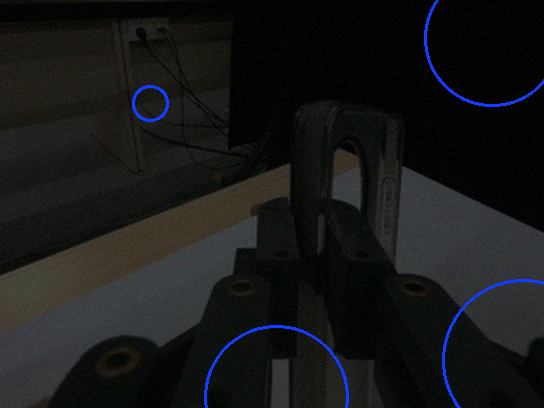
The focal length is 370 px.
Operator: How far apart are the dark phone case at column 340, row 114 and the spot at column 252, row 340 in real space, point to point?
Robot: 0.064 meters.
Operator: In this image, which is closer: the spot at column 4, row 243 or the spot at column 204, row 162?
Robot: The spot at column 4, row 243.
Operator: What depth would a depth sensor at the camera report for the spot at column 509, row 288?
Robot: 0.397 meters.
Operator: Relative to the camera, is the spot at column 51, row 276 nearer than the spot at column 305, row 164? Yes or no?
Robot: No.
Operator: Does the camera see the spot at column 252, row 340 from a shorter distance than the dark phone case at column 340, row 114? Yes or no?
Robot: Yes.
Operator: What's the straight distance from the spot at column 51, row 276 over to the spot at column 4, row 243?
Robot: 1.188 meters.
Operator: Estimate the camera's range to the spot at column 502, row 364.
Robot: 0.051 meters.
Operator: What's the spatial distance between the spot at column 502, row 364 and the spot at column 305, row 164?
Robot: 0.062 meters.
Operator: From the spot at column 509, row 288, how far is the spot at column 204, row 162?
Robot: 1.644 meters.
